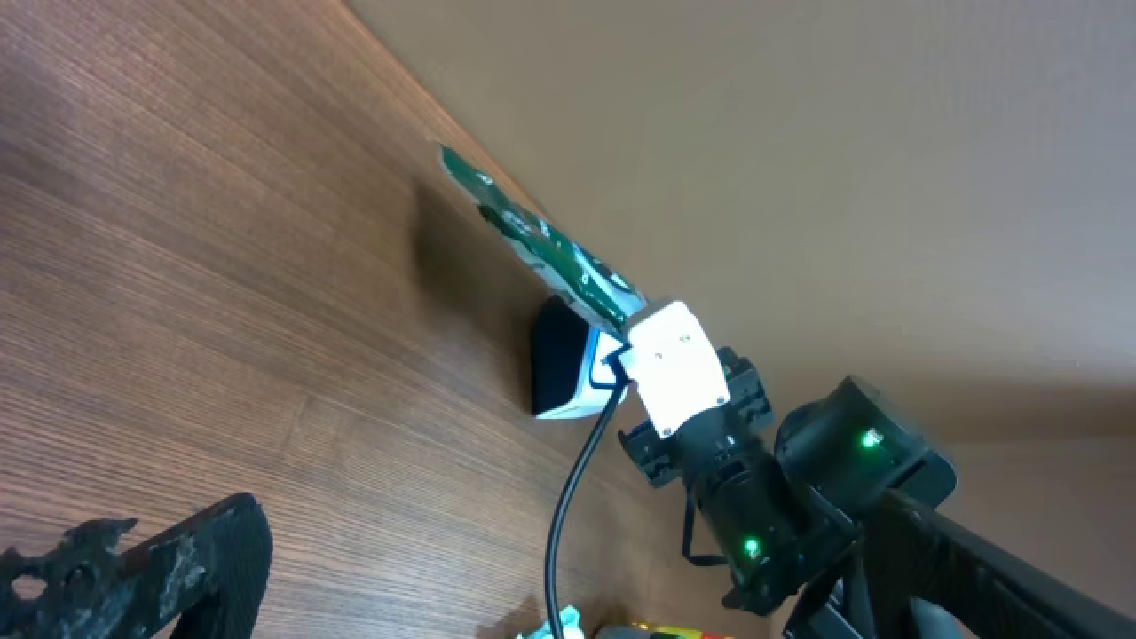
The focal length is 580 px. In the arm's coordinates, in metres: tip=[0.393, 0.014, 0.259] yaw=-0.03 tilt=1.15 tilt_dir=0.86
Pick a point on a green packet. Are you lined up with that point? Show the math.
Green packet: at (600, 295)
Going straight down, the gripper lands at: (44, 516)
Error right in the image ≈ 0.226 m
Error up in the image ≈ 0.145 m
Image right, in the arm's axes = (cos(yaw), sin(yaw)) = (cos(-0.03), sin(-0.03)) = (1.000, -0.030)
Image up, in the arm's axes = (-sin(yaw), cos(yaw)) = (0.030, 1.000)
Move = error right × image right + error up × image up = 0.226 × (1.000, -0.030) + 0.145 × (0.030, 1.000) = (0.230, 0.138) m
Goal = tip + move = (0.393, 0.014) + (0.230, 0.138) = (0.623, 0.152) m
Length of the move = √(0.230² + 0.138²) = 0.268 m
Lined up (within 0.02 m)? 0.268 ≥ 0.02, so no
